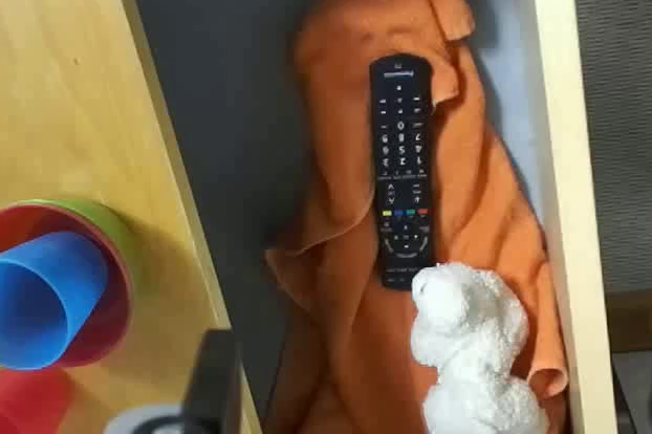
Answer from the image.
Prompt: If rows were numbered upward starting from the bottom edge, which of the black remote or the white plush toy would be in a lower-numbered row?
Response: the white plush toy

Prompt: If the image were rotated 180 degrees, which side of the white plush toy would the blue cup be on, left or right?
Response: right

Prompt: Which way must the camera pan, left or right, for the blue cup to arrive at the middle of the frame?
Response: left

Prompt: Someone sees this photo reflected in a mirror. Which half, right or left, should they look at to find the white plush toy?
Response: left

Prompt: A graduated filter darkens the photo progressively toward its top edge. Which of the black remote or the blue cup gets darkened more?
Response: the black remote

